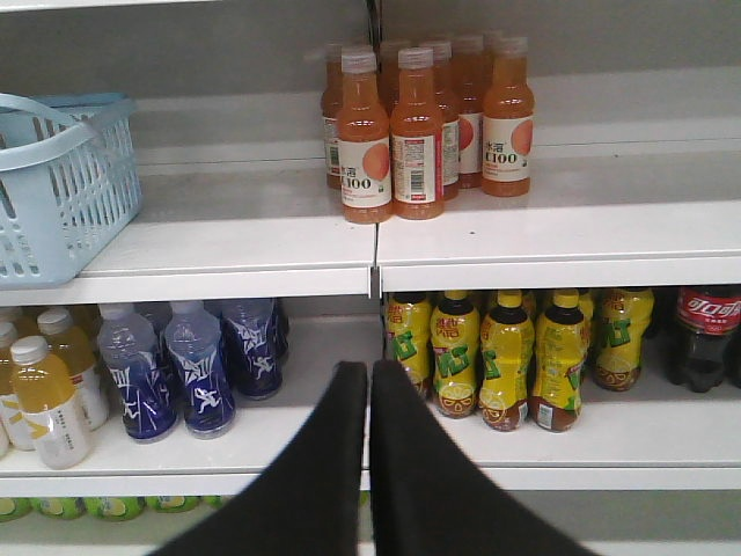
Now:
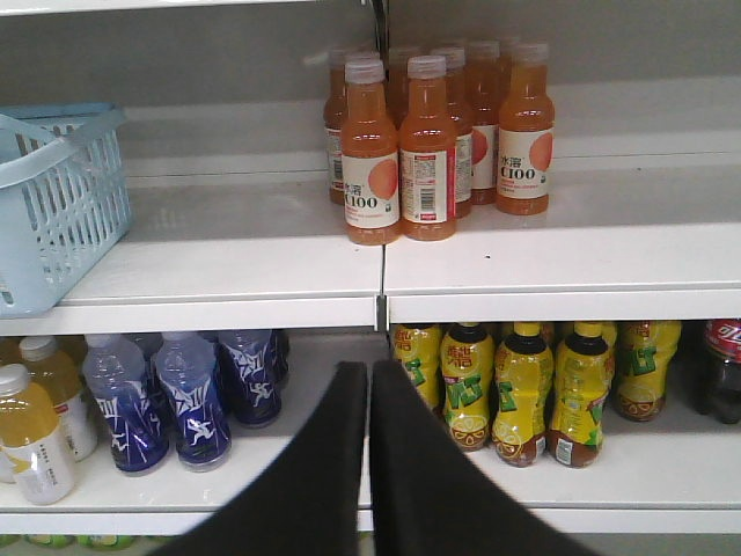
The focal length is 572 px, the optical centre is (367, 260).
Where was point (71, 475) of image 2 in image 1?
[86, 441]
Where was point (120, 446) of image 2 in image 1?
[132, 414]
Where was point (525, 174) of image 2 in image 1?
[507, 158]
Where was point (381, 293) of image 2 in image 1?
[374, 264]
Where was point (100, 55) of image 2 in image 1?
[110, 49]
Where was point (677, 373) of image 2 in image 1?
[652, 347]
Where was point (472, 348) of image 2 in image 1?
[460, 319]
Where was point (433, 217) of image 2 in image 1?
[422, 197]
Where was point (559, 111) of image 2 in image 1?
[539, 101]
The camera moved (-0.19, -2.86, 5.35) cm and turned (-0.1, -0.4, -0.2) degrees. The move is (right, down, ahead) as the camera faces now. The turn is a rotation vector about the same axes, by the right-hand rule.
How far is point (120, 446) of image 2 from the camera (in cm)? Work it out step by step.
Same point in image 1: (132, 414)
Lens distortion: small
With the camera's turn undone = (132, 414) rotated by (0.1, 0.4, 0.2) degrees = (136, 412)
Shift in y = 412 - 446 = -34 px
Pixels from centre = 412 - 260 = 152 px
Depth = (focal length × move down - pixels from centre × move ahead) / shift = (572 × (-2.86) - 152 × 5.35) / (-34) = (-1635.92 - 813.2) / (-34) = -2449.12 / (-34) = 72.0 cm
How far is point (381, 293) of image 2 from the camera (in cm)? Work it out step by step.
Same point in image 1: (374, 264)
Lens distortion: small
With the camera's turn undone = (374, 264) rotated by (0.1, 0.4, 0.2) degrees = (378, 263)
Shift in y = 263 - 293 = -30 px
Pixels from centre = 263 - 260 = 3 px
Depth = (focal length × move down - pixels from centre × move ahead) / shift = (572 × (-2.86) - 3 × 5.35) / (-30) = (-1635.92 - 16.05) / (-30) = -1651.97 / (-30) = 55.1 cm
